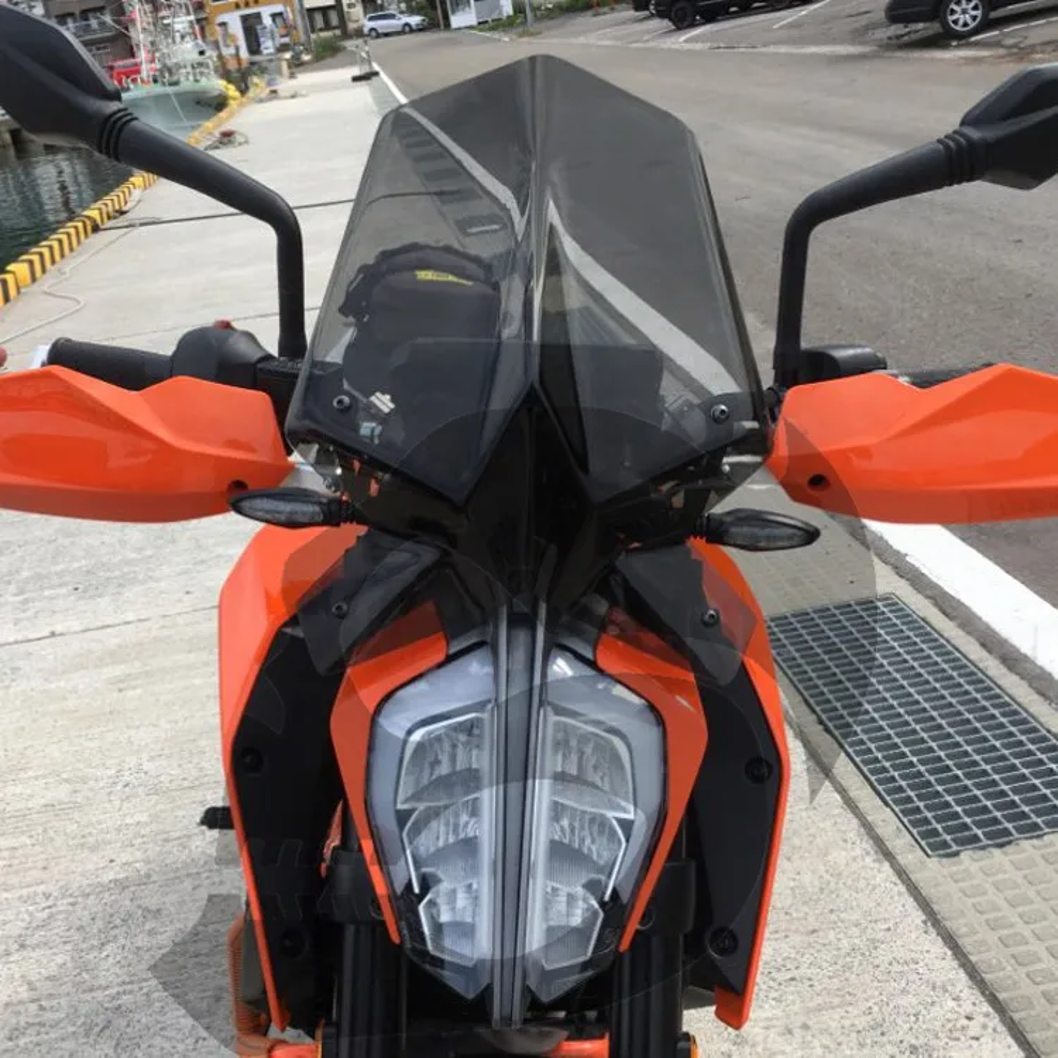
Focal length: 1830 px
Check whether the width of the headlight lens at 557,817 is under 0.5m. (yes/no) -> yes
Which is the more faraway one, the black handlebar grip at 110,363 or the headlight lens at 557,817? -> black handlebar grip
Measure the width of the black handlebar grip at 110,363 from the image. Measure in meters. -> 0.03
